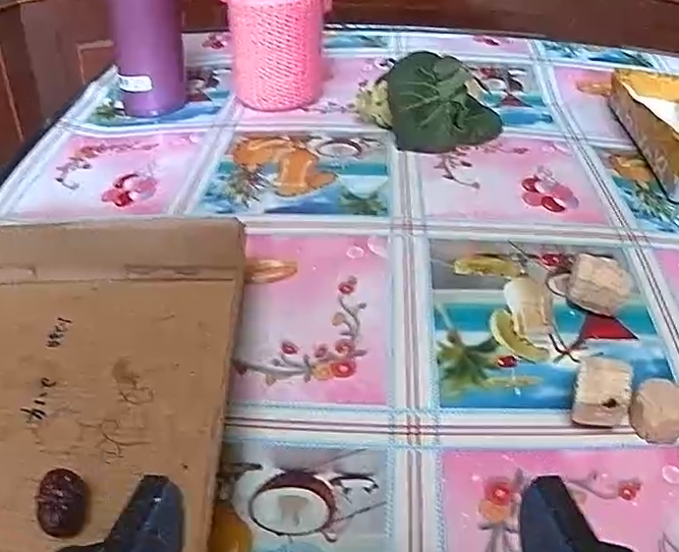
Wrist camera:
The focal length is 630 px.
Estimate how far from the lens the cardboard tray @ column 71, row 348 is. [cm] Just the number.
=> 29.4
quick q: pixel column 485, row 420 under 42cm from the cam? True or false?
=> True
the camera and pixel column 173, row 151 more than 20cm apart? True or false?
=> True
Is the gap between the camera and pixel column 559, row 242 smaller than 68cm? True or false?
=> True
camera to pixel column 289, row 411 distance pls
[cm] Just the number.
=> 26.9
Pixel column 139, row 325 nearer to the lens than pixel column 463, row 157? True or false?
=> True
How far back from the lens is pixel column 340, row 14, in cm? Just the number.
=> 127.9
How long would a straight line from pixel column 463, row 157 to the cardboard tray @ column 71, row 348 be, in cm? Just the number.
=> 30.4
